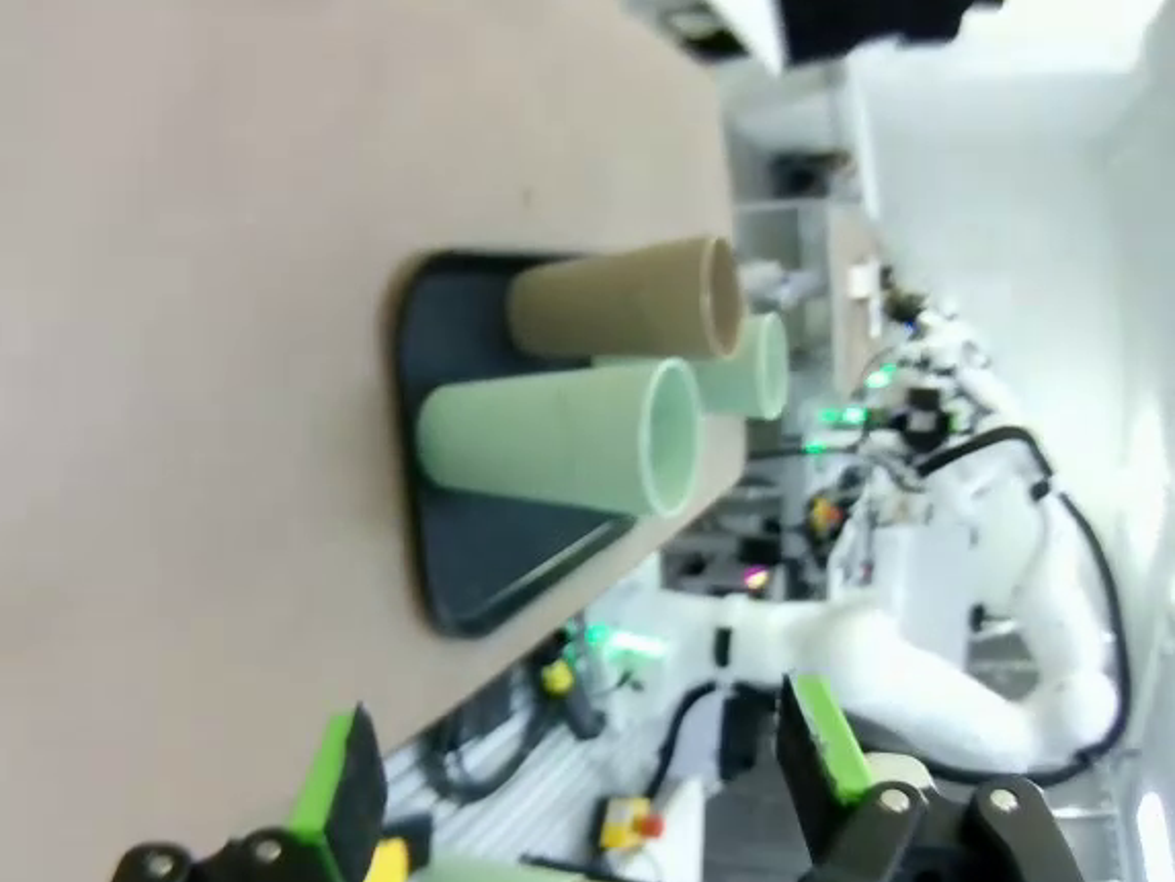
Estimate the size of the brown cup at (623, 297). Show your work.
Physical size ≈ 17.1 cm
Opposite edges: (509, 297), (741, 297)
Size in the image = 741 - 509 = 232 px
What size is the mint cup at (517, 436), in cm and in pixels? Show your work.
Physical size ≈ 17.5 cm
Opposite edges: (417, 436), (700, 436)
Size in the image = 700 - 417 = 283 px
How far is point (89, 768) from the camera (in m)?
0.28
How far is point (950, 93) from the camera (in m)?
3.51
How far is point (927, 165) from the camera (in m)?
4.43
